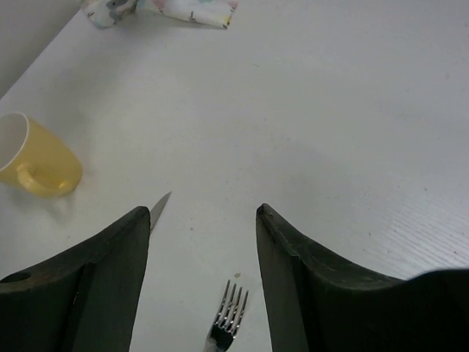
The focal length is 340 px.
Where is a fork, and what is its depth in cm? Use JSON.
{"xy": [224, 329], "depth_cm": 30.7}
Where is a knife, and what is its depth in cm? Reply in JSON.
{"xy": [157, 209], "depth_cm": 38.6}
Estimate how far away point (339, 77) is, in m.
0.374
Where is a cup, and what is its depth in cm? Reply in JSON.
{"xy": [19, 153], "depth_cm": 35.5}
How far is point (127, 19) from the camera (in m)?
0.558
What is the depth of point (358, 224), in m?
0.304
